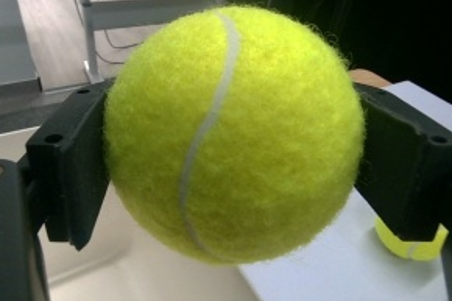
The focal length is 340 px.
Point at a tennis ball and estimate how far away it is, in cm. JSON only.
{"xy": [234, 120], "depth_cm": 7.4}
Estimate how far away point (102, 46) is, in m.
2.16
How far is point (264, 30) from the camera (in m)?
0.08
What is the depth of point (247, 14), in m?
0.09
